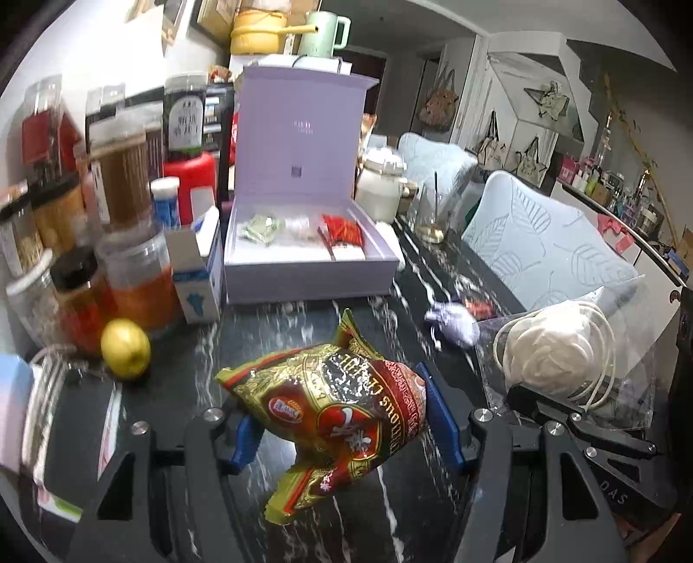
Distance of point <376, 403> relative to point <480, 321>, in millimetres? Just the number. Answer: 319
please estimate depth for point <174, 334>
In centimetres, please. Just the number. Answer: 24.9
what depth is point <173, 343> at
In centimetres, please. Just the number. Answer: 24.0
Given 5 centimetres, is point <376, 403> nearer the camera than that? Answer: No.
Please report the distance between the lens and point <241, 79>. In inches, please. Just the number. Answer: 12.5
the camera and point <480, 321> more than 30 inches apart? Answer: No.
